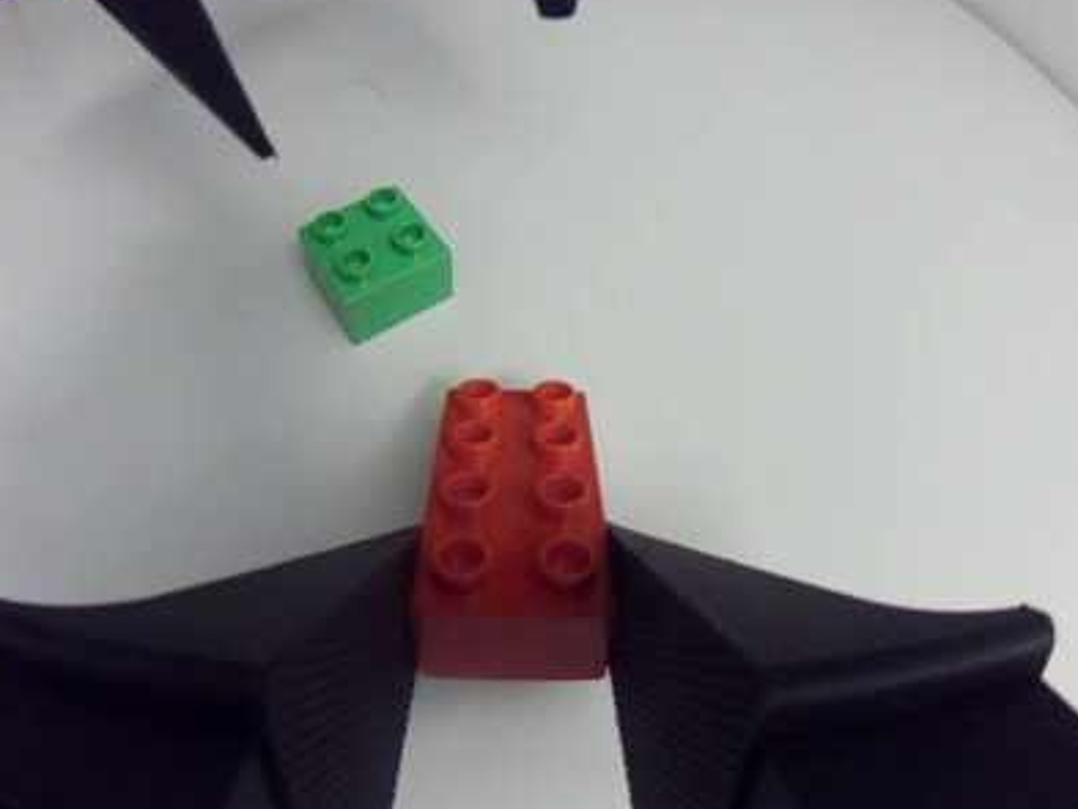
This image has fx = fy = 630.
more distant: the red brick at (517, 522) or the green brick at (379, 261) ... The green brick
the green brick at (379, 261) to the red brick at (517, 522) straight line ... 8.0 cm
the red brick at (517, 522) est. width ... 3.2 cm
